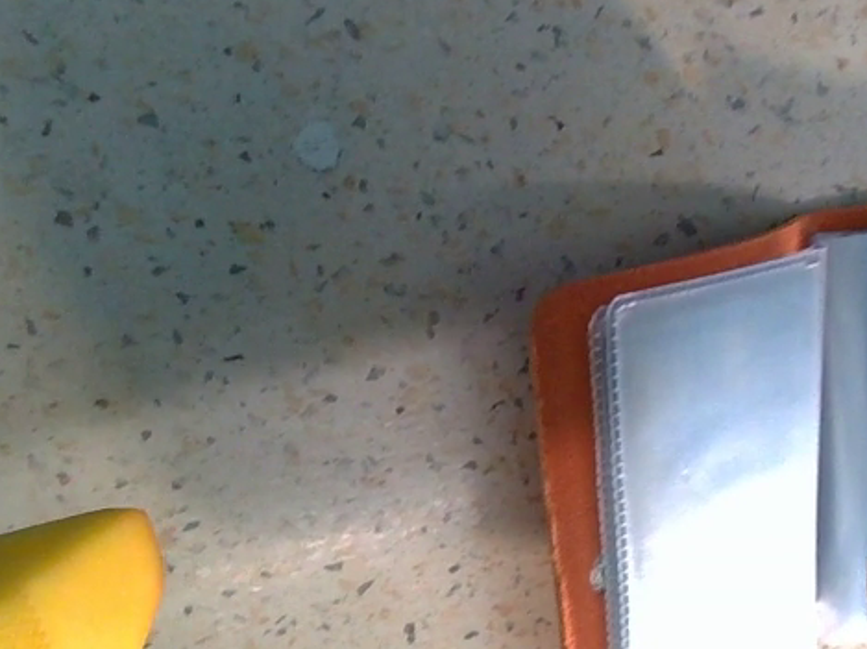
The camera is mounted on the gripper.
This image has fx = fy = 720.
**0.05 metres forward along the gripper axis — would that still leave it short of the card holder located at <707, 365>?
[A] Yes
[B] No**
[B] No

**If the gripper were to line up with the card holder located at <707, 365>, would it shift left or right?
[A] left
[B] right**
[B] right

